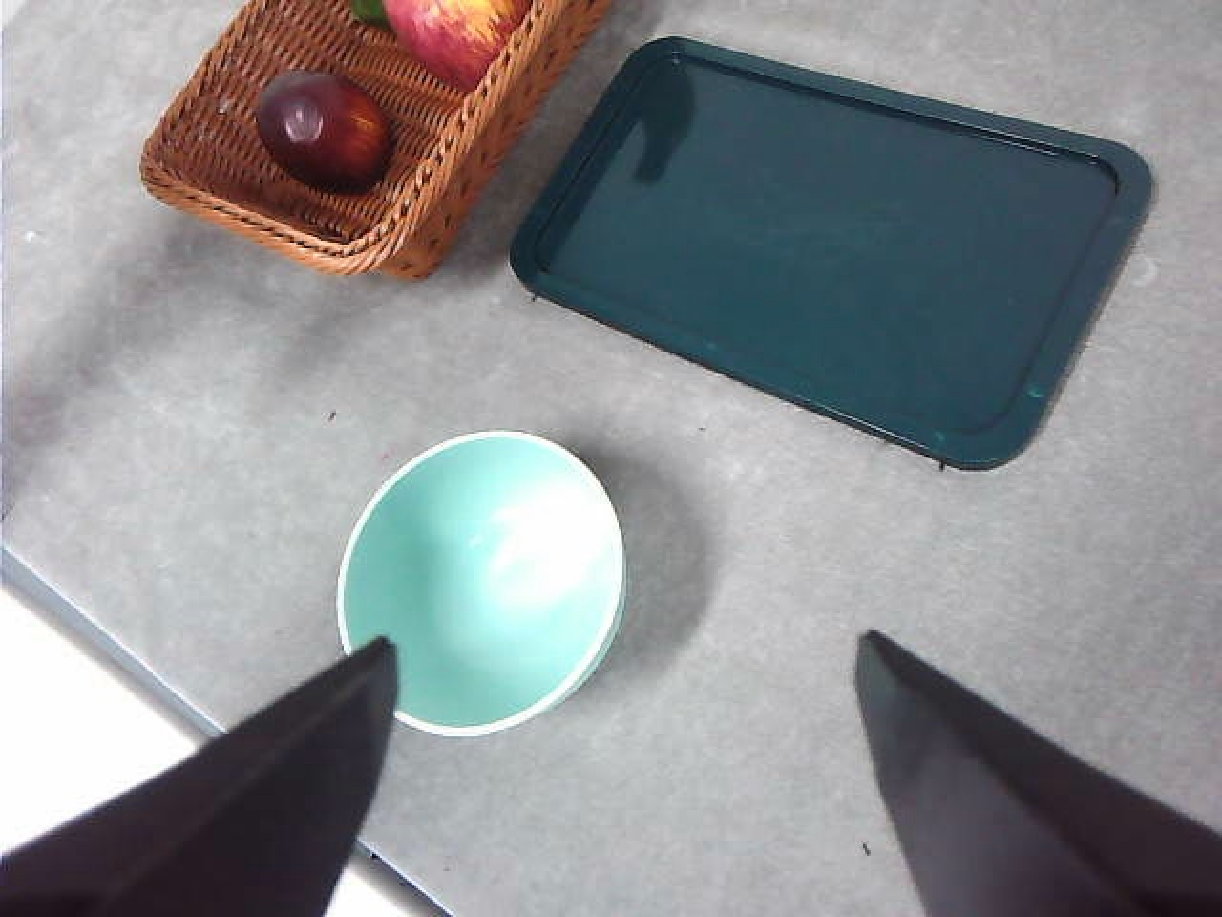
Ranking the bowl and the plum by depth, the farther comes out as the plum.
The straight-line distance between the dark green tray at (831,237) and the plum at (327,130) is 26.5 cm.
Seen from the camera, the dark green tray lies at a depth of 40.3 cm.
